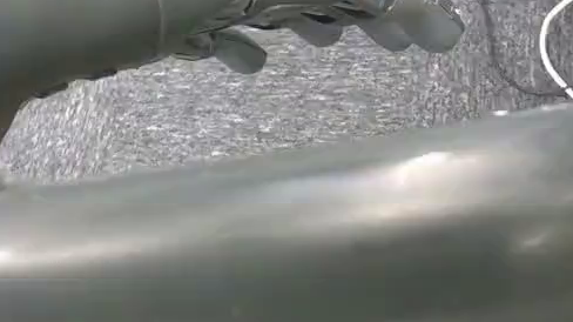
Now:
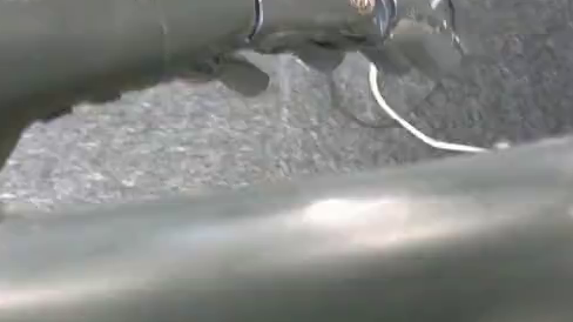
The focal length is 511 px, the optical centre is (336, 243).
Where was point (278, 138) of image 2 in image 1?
[424, 96]
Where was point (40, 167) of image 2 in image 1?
[184, 105]
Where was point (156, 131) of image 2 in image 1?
[298, 77]
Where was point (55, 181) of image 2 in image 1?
[196, 120]
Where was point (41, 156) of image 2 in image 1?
[186, 94]
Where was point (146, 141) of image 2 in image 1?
[286, 87]
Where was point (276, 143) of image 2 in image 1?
[421, 103]
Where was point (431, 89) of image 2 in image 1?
out of view
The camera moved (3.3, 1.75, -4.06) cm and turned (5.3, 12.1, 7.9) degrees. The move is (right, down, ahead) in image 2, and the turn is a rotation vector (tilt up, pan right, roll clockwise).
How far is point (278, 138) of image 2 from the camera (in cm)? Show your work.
Match in image 1: (424, 96)
Lens distortion: small
Without the rotation = (424, 96) rotated by (-5.3, -12.1, -7.9) degrees = (298, 144)
Shift in x = 298 − 278 = 20 px
Pixels from centre = 298 − 336 = -38 px
Depth = (focal length × move right − pixels from centre × move ahead) ÷ shift = (511 × 3.3 − (-38) × (-4.06)) ÷ 20 = (1686.3 − 154.28) ÷ 20 = 1532.02 ÷ 20 = 76.6 cm
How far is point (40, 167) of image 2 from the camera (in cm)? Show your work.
Match in image 1: (184, 105)
Lens distortion: small
Without the rotation = (184, 105) rotated by (-5.3, -12.1, -7.9) degrees = (45, 176)
Shift in y = 176 − 167 = 9 px, too small to triangulate
Depth ≈ 72.9 cm
